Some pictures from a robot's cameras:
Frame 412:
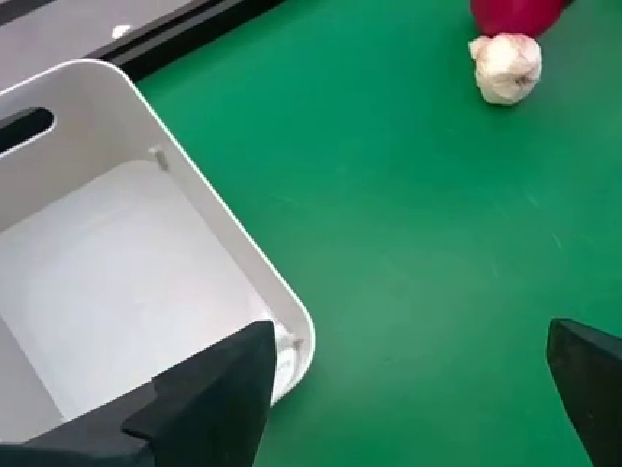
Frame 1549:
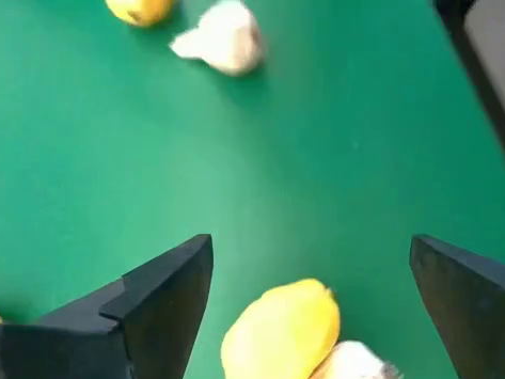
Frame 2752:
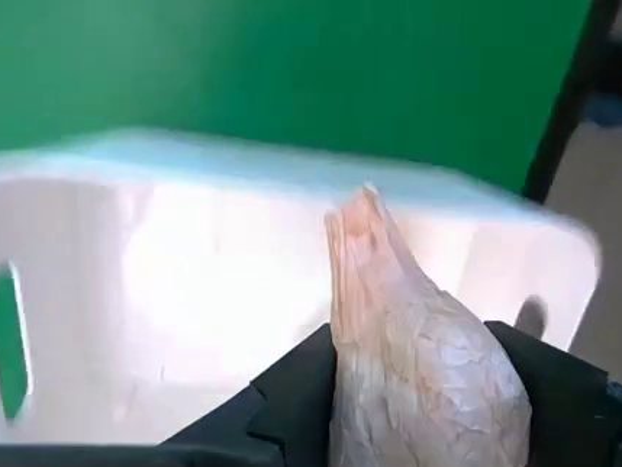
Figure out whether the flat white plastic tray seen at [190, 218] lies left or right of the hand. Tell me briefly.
Left, as far as I can tell.
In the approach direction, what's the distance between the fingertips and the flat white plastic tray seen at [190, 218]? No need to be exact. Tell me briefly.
Approximately 11 centimetres.
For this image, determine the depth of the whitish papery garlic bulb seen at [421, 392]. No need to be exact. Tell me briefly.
8 centimetres or so.
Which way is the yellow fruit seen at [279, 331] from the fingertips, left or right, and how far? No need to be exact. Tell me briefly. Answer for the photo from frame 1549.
Approximately 1 centimetre to the left.
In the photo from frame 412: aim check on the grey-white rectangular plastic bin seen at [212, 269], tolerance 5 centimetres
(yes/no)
no
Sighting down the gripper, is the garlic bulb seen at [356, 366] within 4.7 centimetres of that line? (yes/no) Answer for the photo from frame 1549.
no
